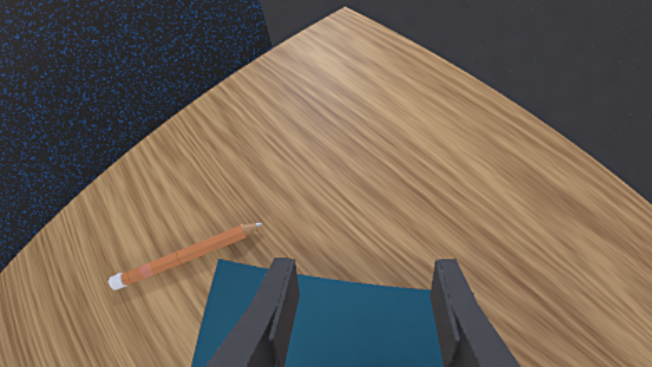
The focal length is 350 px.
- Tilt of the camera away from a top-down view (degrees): 31
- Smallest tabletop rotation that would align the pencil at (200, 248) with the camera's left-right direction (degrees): 22
